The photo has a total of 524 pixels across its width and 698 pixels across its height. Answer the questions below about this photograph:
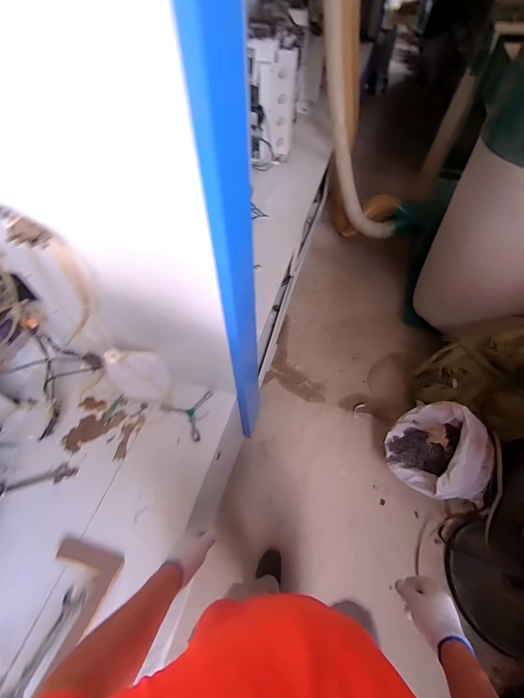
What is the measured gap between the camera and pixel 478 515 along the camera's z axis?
1377 mm

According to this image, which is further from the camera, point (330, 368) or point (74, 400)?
point (330, 368)

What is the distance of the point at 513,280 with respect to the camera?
1.519m

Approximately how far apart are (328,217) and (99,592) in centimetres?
259.4

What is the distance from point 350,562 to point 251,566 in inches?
16.91

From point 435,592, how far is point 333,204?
2520mm

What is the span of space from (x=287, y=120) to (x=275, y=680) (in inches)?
92.58

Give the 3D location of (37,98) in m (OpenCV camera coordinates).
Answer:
(-0.611, -0.681, 0.839)

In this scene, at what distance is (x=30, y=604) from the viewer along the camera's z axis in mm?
765

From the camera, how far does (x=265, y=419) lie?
62.65 inches

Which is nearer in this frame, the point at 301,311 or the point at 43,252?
the point at 43,252

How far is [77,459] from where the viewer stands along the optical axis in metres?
0.962

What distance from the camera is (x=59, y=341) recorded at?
1.133 meters

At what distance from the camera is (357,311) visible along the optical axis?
2.205 m

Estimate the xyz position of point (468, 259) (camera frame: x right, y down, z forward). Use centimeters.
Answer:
(107.4, -46.8, 160.9)

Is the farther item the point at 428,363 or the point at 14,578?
the point at 428,363

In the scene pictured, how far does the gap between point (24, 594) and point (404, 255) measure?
2.548m

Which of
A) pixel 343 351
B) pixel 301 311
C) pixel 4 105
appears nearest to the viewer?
pixel 4 105

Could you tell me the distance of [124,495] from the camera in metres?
0.905

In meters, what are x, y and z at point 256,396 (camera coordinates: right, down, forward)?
(-0.021, 0.201, 1.293)

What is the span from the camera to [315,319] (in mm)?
2143

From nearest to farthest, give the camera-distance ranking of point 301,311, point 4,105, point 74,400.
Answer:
point 4,105 < point 74,400 < point 301,311

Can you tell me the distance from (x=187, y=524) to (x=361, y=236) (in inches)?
88.71
